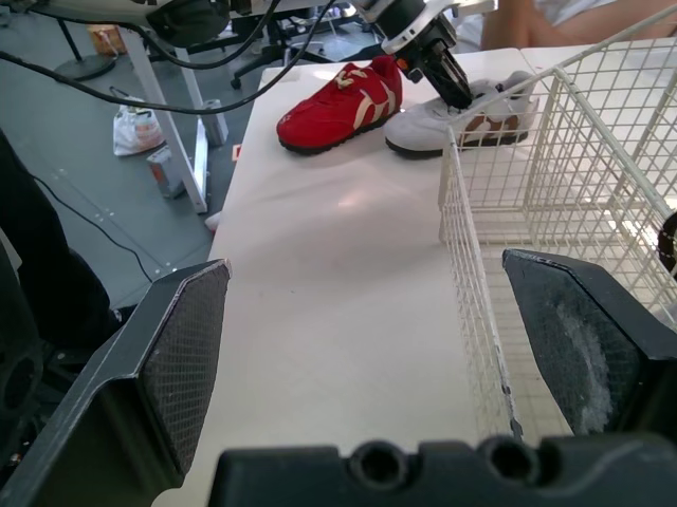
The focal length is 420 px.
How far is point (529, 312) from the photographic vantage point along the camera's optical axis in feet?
0.297

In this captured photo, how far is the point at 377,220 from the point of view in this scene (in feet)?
1.247

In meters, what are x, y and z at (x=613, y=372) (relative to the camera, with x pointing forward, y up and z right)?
(0.064, -0.019, 0.044)

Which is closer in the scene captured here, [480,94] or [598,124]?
[598,124]

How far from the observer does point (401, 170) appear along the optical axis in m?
0.431

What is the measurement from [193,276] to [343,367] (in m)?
0.213

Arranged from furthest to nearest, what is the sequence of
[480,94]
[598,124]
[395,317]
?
[480,94] → [395,317] → [598,124]

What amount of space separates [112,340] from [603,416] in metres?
0.080

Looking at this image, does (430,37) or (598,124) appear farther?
(430,37)

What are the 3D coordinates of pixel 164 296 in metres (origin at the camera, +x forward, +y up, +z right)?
(0.073, -0.008, -0.031)

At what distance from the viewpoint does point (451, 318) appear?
0.979ft

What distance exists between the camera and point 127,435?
62mm

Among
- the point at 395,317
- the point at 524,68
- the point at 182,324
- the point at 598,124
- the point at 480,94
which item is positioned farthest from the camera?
the point at 524,68

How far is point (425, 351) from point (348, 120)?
0.279m

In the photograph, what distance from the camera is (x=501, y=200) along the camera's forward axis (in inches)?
14.33

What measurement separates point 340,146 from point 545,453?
45.1 cm

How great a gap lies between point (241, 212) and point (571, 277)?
36.3 cm

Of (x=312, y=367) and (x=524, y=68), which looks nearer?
(x=312, y=367)

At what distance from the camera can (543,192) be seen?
32.6 cm

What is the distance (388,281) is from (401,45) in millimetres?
231

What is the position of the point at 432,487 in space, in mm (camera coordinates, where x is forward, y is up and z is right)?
(46, -27, 11)

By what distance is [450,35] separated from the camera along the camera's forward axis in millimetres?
389

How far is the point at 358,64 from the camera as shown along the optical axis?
0.537 metres
